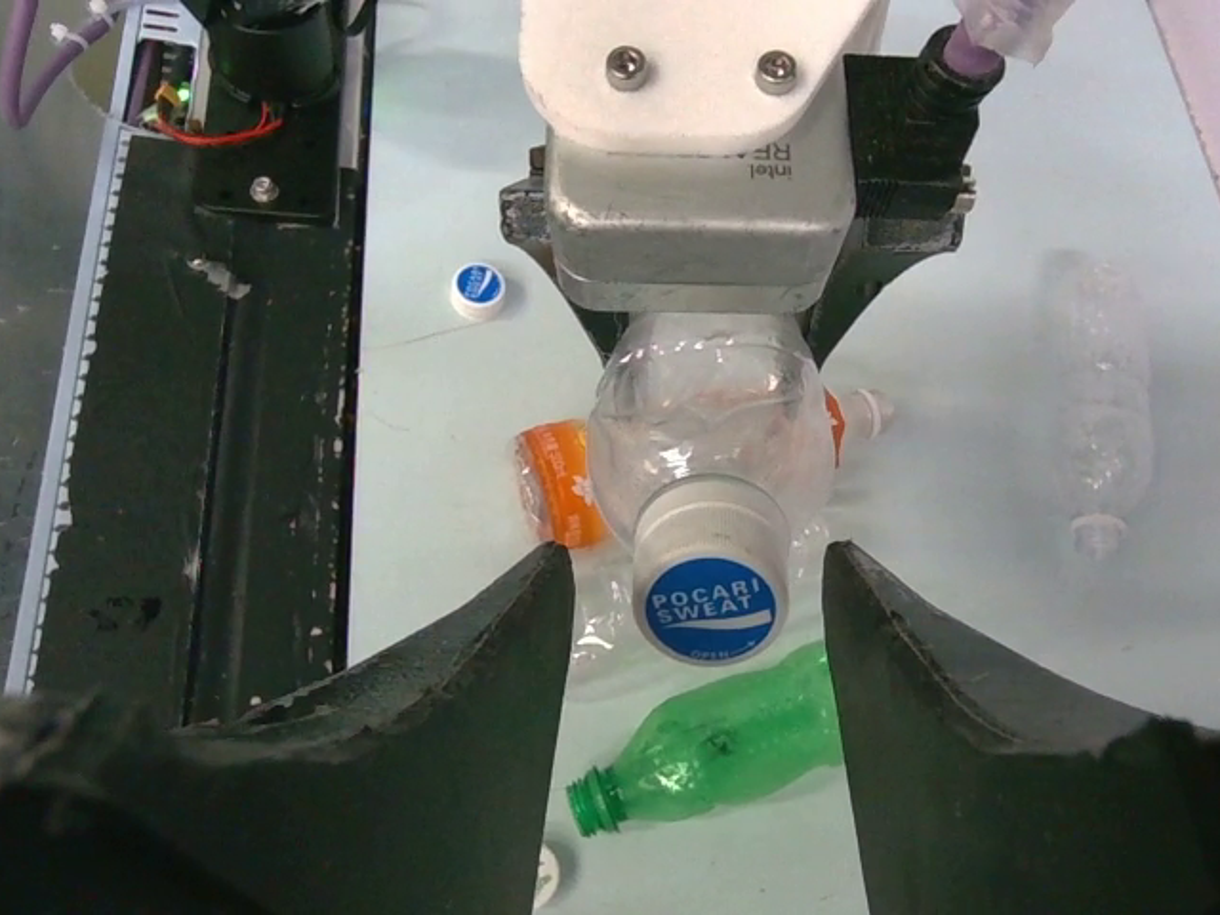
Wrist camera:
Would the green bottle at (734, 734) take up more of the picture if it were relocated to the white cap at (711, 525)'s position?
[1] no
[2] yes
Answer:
2
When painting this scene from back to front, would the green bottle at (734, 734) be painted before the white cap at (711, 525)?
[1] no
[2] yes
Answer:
2
